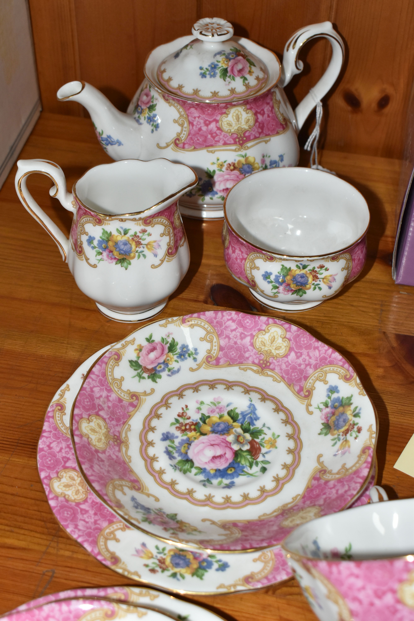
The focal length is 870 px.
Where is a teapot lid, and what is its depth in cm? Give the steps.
Pixel: (215, 66)
Edges: (146, 72), (278, 66)
Size in the image = √((278 − 146)² + (72 − 66)²) = 132 px
True size ≈ 8.0 cm
Distance from the camera = focal length × true size ÷ size in the image = 870 × 8.0 ÷ 132 = 52.7 cm
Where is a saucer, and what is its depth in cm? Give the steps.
Pixel: (224, 429)
Edges: (70, 427), (375, 434)
Size in the image = √((375 − 70)² + (434 − 427)²) = 305 px
True size ≈ 15.9 cm
Distance from the camera = focal length × true size ÷ size in the image = 870 × 15.9 ÷ 305 = 45.4 cm
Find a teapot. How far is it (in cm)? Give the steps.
Pixel: (211, 109)
Edges: (99, 136), (337, 74)
Size in the image = √((337 − 99)² + (136 − 74)²) = 246 px
True size ≈ 15.0 cm
Distance from the camera = focal length × true size ÷ size in the image = 870 × 15.0 ÷ 246 = 53.0 cm
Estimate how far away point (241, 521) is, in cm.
42.4
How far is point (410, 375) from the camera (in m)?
0.488
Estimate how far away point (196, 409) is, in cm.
46.8
